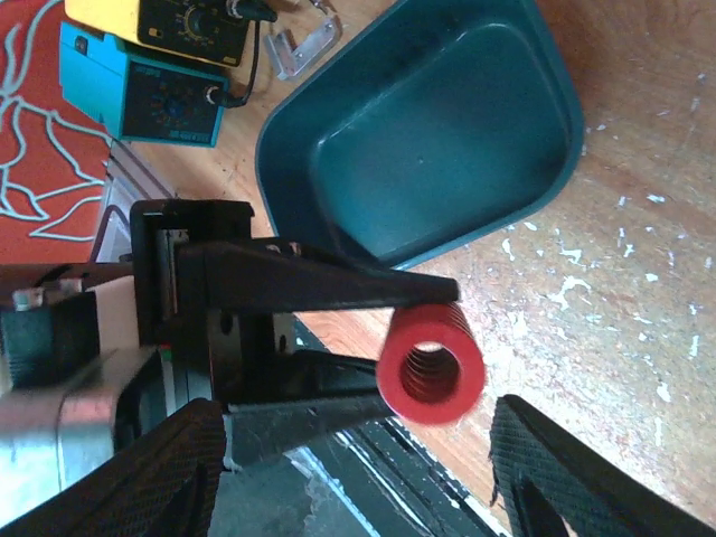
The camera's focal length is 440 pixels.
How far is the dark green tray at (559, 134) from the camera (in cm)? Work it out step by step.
Actual span ≈ 16.4 cm
Opposite edges: (367, 27), (461, 245)
Span in the image = √((461 - 367)² + (245 - 27)²) = 237 px
Distance = focal length × actual span / span in the image = 440 × 16.4 / 237 = 30.4 cm
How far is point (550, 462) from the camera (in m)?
0.066
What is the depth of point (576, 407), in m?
0.309
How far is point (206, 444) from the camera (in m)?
0.085
